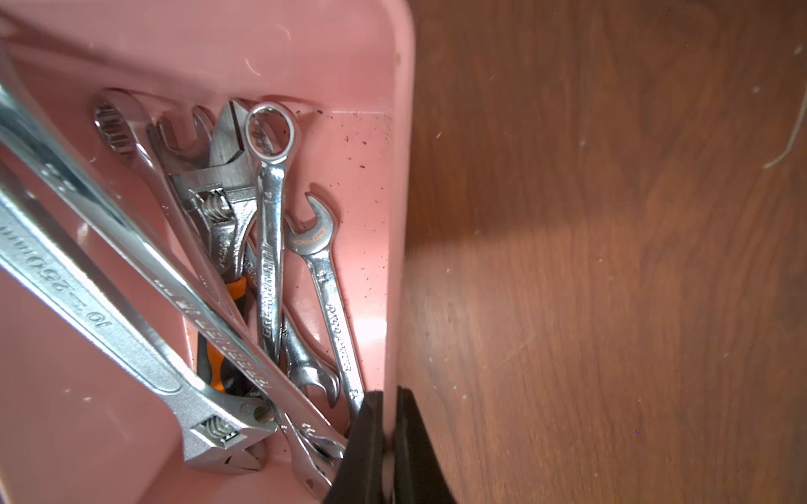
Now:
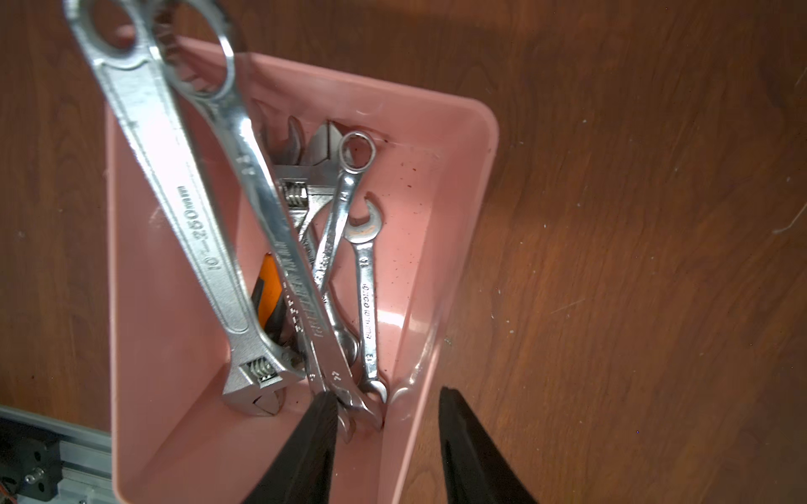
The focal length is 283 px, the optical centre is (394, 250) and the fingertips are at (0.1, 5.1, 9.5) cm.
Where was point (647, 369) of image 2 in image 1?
[655, 393]
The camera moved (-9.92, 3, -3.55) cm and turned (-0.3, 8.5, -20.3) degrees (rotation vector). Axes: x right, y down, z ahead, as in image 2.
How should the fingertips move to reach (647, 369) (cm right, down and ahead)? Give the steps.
In image 1: (655, 393)
Lens distortion: small
With the camera's turn undone = (655, 393) rotated by (0.3, -8.5, 20.3) degrees = (530, 444)
Disparity in x = 530 − 647 = -117 px
Pixels from centre = 530 − 394 = 136 px
Depth = (focal length × move right − pixels from centre × move ahead) ÷ disparity = (283 × (-9.92) − 136 × (-3.55)) ÷ (-117) = (-2807.36 − (-482.8)) ÷ (-117) = -2324.56 ÷ (-117) = 19.9 cm
Right of the camera ≈ 17.8 cm
Down from the camera ≈ 7.9 cm
From the fingertips = (right, down, depth) − fingertips = (17.8, 7.9, 19.9) − (0.1, 5.1, 9.5) = (17.7, 2.8, 10.4) cm
If I closed now, would that point be between the fingertips? no
